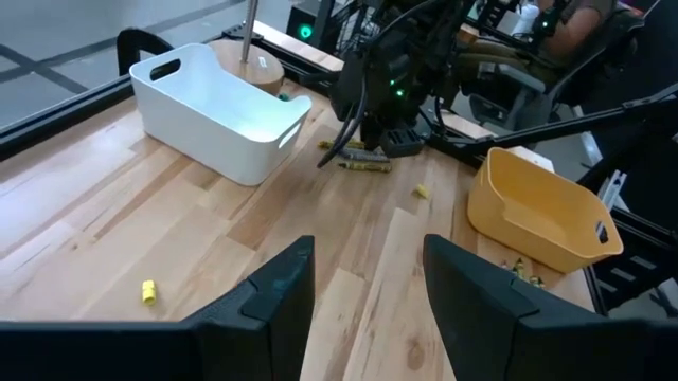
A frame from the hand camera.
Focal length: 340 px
> Imagine wiping the image blank with a sideways stroke beginning at the left border. Does the yellow stub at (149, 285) vanish ahead of the centre point?
Yes
> If the two vertical halves of the frame changed places, would the white bin at (213, 120) be found to the left of the centre line?
No
> Gripper yanks the yellow stub sideways, camera view: which way does it go, left or right?
Right
